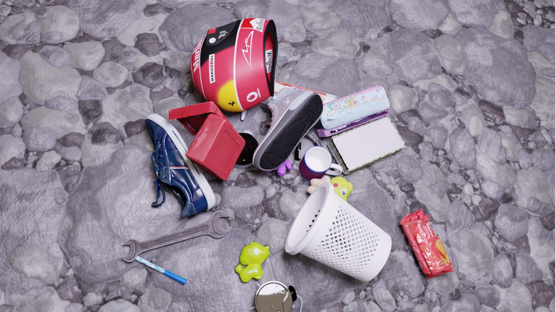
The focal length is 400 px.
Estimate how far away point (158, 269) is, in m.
0.95
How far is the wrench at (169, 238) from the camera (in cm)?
98.7
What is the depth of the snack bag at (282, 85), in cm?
117.1
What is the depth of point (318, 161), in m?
1.04
